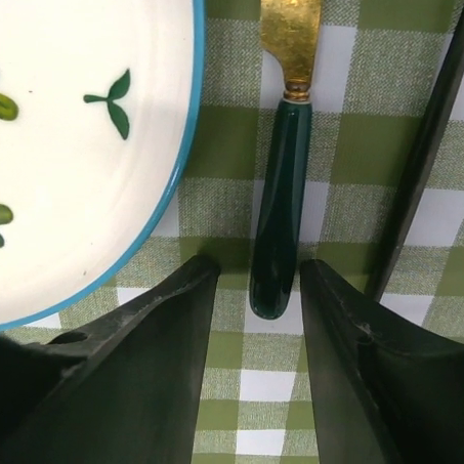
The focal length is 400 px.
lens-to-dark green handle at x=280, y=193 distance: 126 mm
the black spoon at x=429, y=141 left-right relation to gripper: Right
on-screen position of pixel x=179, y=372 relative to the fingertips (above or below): Below
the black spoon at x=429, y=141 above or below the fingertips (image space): Above
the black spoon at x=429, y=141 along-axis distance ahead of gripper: 12 mm
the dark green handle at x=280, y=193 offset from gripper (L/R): Right 8 mm
